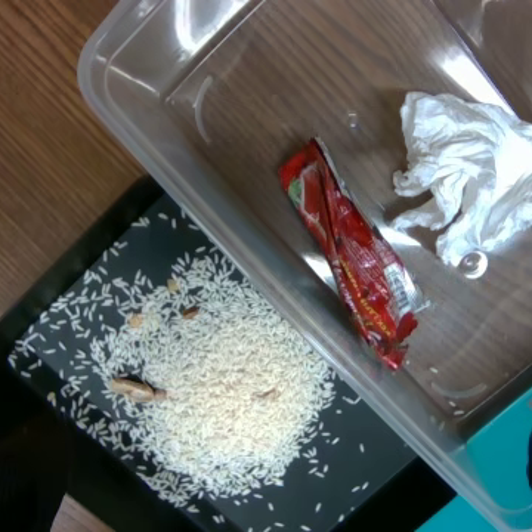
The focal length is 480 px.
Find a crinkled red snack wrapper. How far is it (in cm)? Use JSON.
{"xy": [379, 293], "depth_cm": 29.0}
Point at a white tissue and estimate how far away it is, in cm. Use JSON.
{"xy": [494, 170], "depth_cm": 24.6}
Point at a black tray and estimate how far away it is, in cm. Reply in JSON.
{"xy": [0, 398], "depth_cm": 29.4}
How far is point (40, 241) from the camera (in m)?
0.298
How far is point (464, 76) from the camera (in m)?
0.294
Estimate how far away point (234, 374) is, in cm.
31.9
